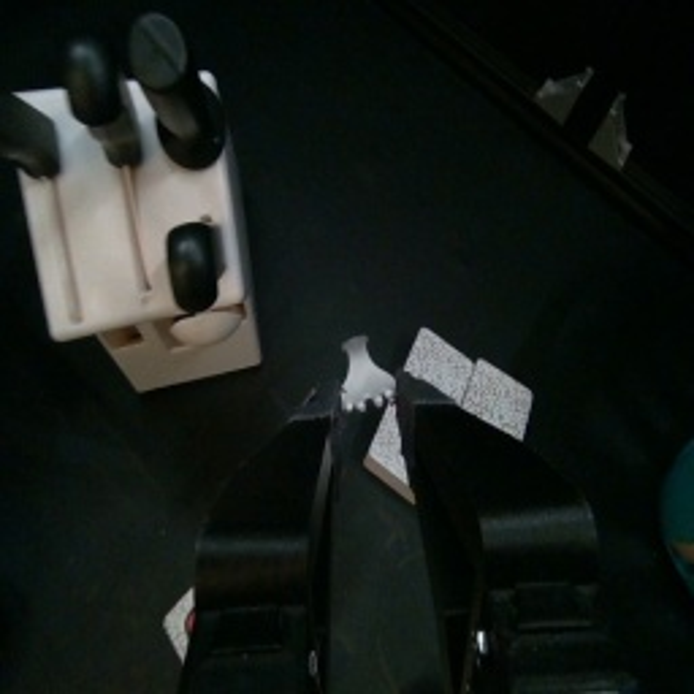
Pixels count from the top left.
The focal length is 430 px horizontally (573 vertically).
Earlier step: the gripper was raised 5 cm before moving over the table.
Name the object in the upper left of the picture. It is a pale knife block with black-handled utensils in it.
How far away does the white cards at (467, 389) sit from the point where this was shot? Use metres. It's about 0.265 m away.
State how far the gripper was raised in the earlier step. The gripper was raised 5 cm.
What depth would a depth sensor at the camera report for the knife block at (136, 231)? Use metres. 0.155 m, roughly.
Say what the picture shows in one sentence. A dark gripper is positioned around a small white object on a black surface, with speckled tiles and a pale block of black-handled utensils nearby.
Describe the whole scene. A black two-fingered gripper reaches over a dark surface towards a small white piece with a knobbly edge, next to some speckled white tiles. A pale block holding black-handled utensils stands at the upper left. Part of a teal object shows at the right edge, and some clear, shiny material is visible at the upper right.
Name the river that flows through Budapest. The Danube
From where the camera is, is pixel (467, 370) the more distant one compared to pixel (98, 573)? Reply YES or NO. YES.
